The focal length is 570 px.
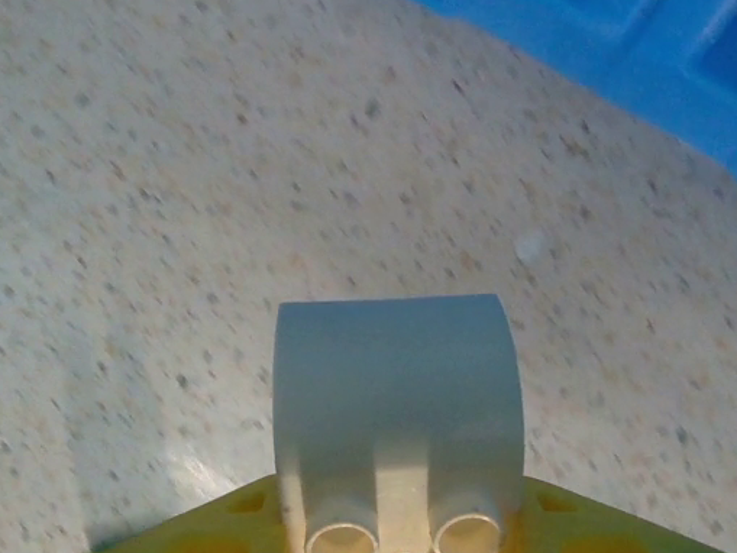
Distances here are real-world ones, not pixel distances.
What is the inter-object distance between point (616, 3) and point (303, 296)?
0.11m

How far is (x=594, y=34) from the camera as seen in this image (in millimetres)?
118

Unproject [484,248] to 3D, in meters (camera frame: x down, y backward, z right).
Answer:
(-0.008, -0.171, 0.035)

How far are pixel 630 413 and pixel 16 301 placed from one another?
0.657 feet

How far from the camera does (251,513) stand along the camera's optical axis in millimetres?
77

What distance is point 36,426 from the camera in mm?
191

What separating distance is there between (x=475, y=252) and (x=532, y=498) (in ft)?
0.33

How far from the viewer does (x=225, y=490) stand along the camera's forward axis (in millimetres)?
182

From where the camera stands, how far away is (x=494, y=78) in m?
0.17

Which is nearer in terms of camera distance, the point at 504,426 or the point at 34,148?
the point at 504,426

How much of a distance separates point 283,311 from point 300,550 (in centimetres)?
3.2

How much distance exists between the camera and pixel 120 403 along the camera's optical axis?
0.19 meters

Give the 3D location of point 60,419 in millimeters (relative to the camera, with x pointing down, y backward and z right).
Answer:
(48, -190, -102)

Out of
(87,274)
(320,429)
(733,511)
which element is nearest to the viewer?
(320,429)

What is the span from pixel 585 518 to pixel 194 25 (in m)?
0.18

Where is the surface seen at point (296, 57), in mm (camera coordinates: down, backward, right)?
(-68, -180, -22)

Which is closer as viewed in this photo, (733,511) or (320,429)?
(320,429)

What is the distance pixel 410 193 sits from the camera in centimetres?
17.4

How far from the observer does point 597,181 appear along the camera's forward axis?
16.7 cm

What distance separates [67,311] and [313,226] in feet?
0.29

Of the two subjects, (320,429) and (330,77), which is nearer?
(320,429)

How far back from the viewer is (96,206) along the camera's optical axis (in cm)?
18.9

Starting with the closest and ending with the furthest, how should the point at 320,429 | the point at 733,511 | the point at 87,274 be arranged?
the point at 320,429
the point at 733,511
the point at 87,274
